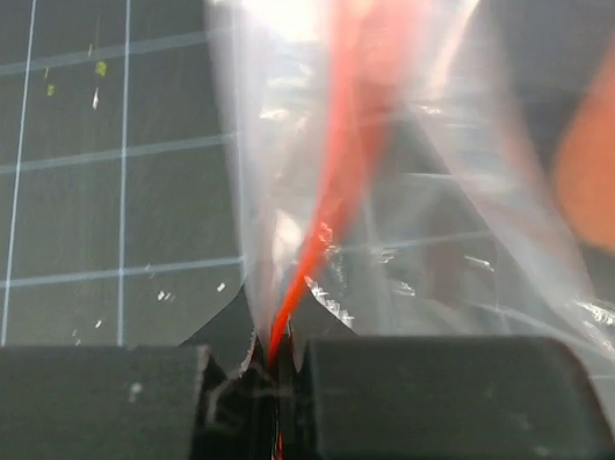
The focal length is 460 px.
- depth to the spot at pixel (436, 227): 36.3 cm
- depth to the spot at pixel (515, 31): 39.5 cm
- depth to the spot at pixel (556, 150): 36.3 cm
